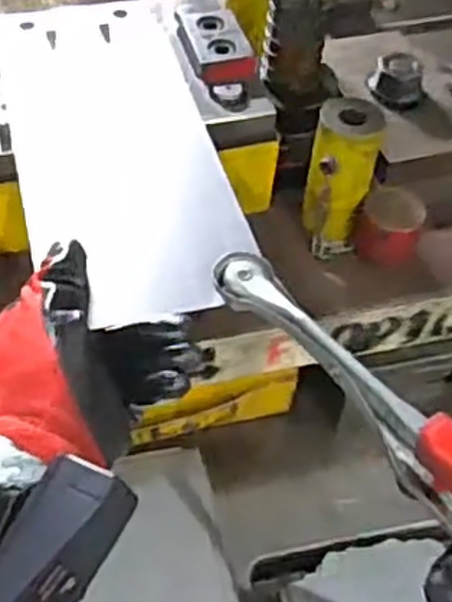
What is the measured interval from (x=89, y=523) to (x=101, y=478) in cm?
1.6

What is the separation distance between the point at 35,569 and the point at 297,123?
393mm

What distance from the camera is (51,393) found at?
35.6 cm

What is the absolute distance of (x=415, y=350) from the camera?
1.977ft

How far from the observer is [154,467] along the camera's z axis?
56.4cm

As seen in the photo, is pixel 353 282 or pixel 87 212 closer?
pixel 87 212

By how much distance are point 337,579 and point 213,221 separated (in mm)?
241

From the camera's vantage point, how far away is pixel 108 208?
0.47 meters

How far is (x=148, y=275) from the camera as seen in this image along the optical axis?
1.478 ft

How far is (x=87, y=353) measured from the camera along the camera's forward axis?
38.5 centimetres

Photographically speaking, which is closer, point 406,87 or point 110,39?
point 110,39

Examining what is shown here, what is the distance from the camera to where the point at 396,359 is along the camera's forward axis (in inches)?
23.79

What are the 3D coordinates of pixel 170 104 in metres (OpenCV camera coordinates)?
(-0.036, -0.129, 0.535)

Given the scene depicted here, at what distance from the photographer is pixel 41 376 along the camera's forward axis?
36.0 cm

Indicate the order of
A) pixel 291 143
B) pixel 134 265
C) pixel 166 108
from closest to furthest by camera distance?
pixel 134 265 → pixel 166 108 → pixel 291 143

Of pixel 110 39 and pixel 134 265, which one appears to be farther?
pixel 110 39

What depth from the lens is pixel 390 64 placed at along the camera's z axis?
638mm

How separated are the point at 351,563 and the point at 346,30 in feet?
1.46

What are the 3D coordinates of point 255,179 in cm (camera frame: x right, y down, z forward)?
(2.0, -8.5, 57.4)

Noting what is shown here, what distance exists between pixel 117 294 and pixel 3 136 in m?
0.14

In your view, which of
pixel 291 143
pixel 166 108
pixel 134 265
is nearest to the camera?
pixel 134 265

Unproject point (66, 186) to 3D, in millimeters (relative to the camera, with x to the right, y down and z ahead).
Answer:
(-93, -67, 478)
